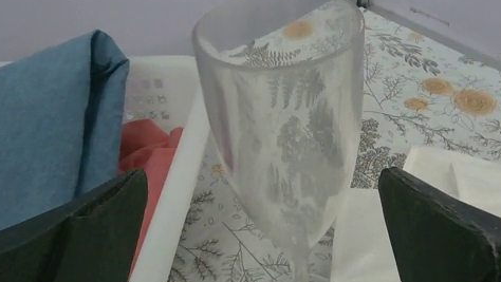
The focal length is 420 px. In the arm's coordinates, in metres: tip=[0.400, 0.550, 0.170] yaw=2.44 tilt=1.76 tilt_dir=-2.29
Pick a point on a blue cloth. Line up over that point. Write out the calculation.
Blue cloth: pixel (23, 135)
Where the gripper would land: (269, 214)
Error right in the image ~ -0.154 m
Error up in the image ~ 0.087 m
Image right, in the arm's axes = (cos(yaw), sin(yaw)) = (cos(2.44), sin(2.44)) = (-0.764, 0.645)
Image up, in the arm's axes = (-sin(yaw), cos(yaw)) = (-0.645, -0.764)
Move = error right * image right + error up * image up = -0.154 * (-0.764, 0.645) + 0.087 * (-0.645, -0.764) = (0.062, -0.166) m
Target = tip + move = (0.400, 0.550) + (0.062, -0.166) = (0.462, 0.384) m
Distance to move = sqrt(0.062**2 + (-0.166)**2) = 0.177 m
Lined up already (within 0.02 m)? 0.177 >= 0.02, so no
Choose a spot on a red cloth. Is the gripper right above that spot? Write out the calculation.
Red cloth: pixel (141, 142)
Where the gripper would land: (269, 214)
Error right in the image ~ -0.105 m
Error up in the image ~ 0.132 m
Image right, in the arm's axes = (cos(yaw), sin(yaw)) = (cos(2.44), sin(2.44)) = (-0.764, 0.645)
Image up, in the arm's axes = (-sin(yaw), cos(yaw)) = (-0.645, -0.764)
Move = error right * image right + error up * image up = -0.105 * (-0.764, 0.645) + 0.132 * (-0.645, -0.764) = (-0.005, -0.169) m
Target = tip + move = (0.400, 0.550) + (-0.005, -0.169) = (0.395, 0.381) m
Distance to move = sqrt((-0.005)**2 + (-0.169)**2) = 0.169 m
Lined up (within 0.02 m)? 0.169 >= 0.02, so no
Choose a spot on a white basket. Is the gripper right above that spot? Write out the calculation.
White basket: pixel (162, 88)
Where the gripper would land: (269, 214)
Error right in the image ~ -0.089 m
Error up in the image ~ 0.166 m
Image right, in the arm's axes = (cos(yaw), sin(yaw)) = (cos(2.44), sin(2.44)) = (-0.764, 0.645)
Image up, in the arm's axes = (-sin(yaw), cos(yaw)) = (-0.645, -0.764)
Move = error right * image right + error up * image up = -0.089 * (-0.764, 0.645) + 0.166 * (-0.645, -0.764) = (-0.039, -0.184) m
Target = tip + move = (0.400, 0.550) + (-0.039, -0.184) = (0.361, 0.366) m
Distance to move = sqrt((-0.039)**2 + (-0.184)**2) = 0.188 m
Lined up (within 0.02 m)? 0.188 >= 0.02, so no
